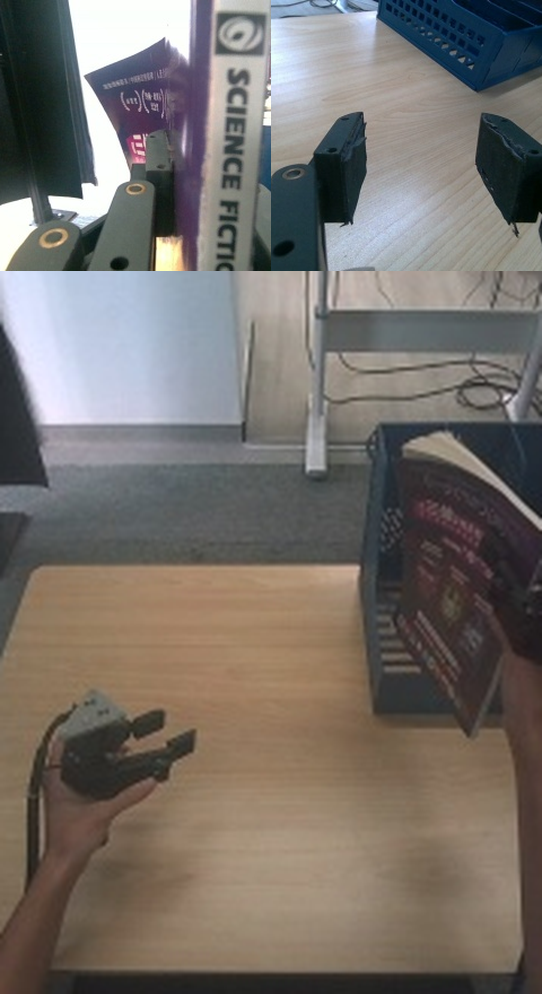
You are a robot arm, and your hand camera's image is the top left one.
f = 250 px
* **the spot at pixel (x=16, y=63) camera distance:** 144.5 cm
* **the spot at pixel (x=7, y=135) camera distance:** 156.0 cm
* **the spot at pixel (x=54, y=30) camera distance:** 138.9 cm
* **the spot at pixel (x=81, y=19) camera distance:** 188.1 cm
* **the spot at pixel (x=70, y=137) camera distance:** 154.5 cm
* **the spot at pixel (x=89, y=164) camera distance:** 211.4 cm
